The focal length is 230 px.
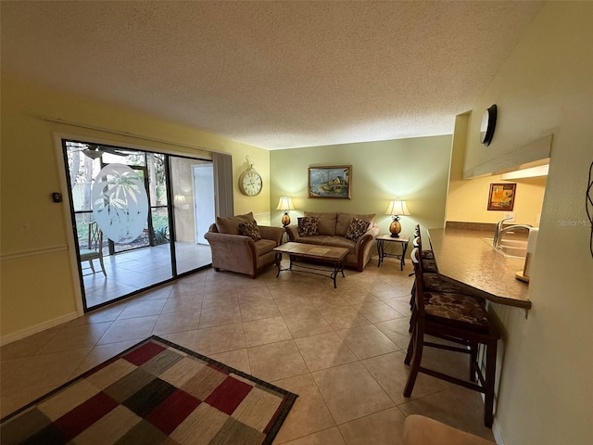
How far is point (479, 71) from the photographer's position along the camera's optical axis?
189 centimetres

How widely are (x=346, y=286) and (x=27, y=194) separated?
12.3 ft

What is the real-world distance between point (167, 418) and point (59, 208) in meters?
2.37

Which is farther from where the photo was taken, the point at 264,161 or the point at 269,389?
the point at 264,161

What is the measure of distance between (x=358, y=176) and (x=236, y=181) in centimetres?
249

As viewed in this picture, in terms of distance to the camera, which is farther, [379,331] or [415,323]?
[379,331]

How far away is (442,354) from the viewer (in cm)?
204

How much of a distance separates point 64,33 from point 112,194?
1847 mm

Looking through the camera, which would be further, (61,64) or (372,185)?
(372,185)

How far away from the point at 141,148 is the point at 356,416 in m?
3.68

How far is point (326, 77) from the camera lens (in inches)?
78.8

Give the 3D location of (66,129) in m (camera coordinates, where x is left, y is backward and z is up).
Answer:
(2.39, -2.38, 0.97)

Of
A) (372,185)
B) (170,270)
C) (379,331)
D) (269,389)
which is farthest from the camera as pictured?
(372,185)

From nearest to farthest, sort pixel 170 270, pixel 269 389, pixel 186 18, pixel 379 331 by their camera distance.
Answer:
pixel 186 18 → pixel 269 389 → pixel 379 331 → pixel 170 270

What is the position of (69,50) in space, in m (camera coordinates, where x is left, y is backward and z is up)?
(1.62, -1.63, 1.22)

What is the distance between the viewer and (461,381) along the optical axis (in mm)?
1442

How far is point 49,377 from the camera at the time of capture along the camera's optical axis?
1.74m

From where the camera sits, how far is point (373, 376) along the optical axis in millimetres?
1777

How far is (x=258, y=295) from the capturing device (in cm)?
313

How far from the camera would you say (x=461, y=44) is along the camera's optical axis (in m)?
1.54

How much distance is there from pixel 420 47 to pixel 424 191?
3132 millimetres

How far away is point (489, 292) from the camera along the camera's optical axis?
1161 millimetres

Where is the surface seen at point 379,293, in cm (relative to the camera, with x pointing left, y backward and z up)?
(-115, -317, -98)
